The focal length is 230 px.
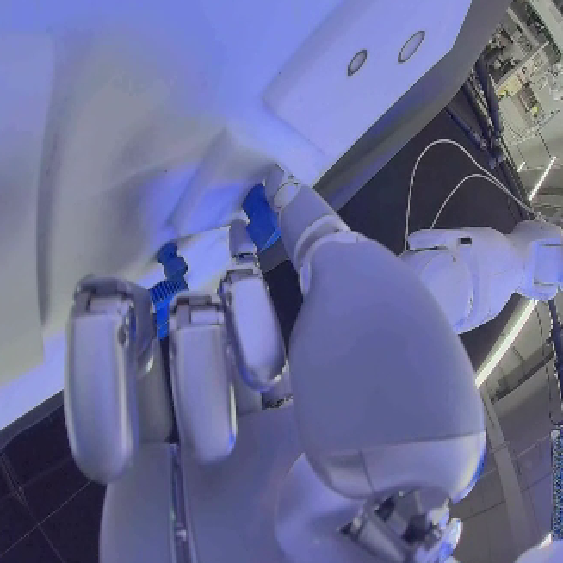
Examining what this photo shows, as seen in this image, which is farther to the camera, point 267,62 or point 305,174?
point 305,174

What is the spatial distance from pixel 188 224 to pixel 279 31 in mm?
81

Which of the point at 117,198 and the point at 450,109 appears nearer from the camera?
the point at 117,198

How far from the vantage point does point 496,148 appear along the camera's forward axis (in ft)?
1.41

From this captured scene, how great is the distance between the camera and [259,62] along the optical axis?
6.7 cm

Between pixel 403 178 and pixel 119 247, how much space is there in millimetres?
676

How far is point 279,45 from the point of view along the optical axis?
0.07m

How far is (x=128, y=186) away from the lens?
2.77 inches

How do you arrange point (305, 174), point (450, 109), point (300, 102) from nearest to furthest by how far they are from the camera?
point (300, 102)
point (305, 174)
point (450, 109)

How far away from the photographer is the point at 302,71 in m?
0.08

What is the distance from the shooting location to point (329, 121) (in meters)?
0.13

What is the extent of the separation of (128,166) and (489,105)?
770 millimetres

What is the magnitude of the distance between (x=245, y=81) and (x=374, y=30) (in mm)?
62

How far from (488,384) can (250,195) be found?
3.23m

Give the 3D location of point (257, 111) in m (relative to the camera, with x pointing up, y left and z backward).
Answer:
(0.057, 0.011, -0.087)

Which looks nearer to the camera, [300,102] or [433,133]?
[300,102]

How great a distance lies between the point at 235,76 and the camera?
0.07 m

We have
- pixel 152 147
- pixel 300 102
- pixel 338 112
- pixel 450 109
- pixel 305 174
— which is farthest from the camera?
pixel 450 109

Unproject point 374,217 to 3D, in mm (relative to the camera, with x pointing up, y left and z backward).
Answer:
(147, -268, -626)

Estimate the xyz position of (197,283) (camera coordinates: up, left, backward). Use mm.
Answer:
(-2, 84, -225)

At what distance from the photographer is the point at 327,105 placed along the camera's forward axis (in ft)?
0.36

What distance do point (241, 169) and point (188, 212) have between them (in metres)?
0.03

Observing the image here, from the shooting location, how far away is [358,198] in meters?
0.62
